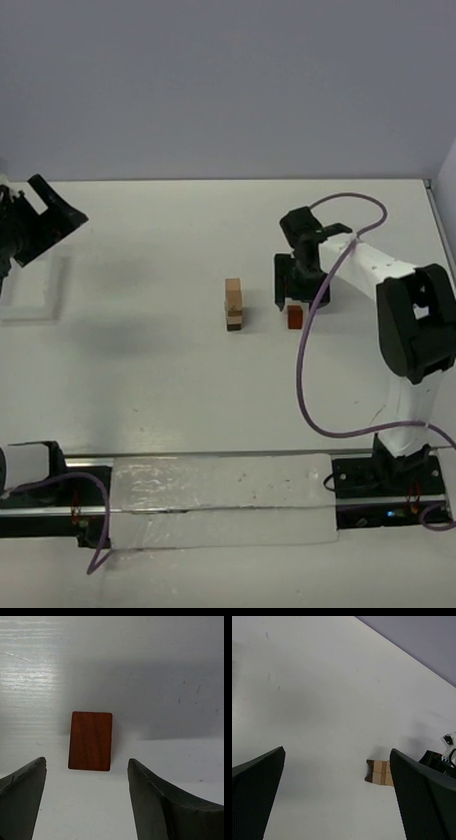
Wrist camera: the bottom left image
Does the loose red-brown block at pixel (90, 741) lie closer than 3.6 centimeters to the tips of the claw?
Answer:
Yes.
